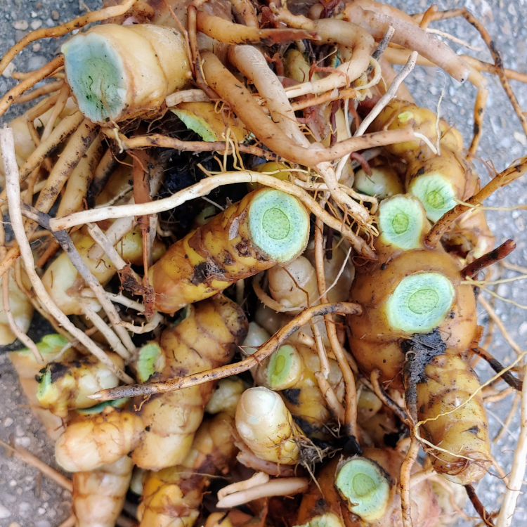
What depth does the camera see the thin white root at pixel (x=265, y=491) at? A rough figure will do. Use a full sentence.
From where the picture was taken, the thin white root at pixel (x=265, y=491) is about 0.29 m away.
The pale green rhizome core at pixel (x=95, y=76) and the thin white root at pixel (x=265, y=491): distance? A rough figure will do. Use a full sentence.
Going straight from the pale green rhizome core at pixel (x=95, y=76) to the thin white root at pixel (x=265, y=491) covers 0.18 m.
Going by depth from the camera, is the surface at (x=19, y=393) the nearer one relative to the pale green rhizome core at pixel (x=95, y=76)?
No
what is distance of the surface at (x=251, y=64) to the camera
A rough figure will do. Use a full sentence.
Along the camera's viewing axis, the surface at (x=251, y=64) is 0.25 m out.
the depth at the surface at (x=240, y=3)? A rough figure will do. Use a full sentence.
The depth of the surface at (x=240, y=3) is 0.26 m.
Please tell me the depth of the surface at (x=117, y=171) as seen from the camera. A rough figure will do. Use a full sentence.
The surface at (x=117, y=171) appears at a camera distance of 0.30 m.
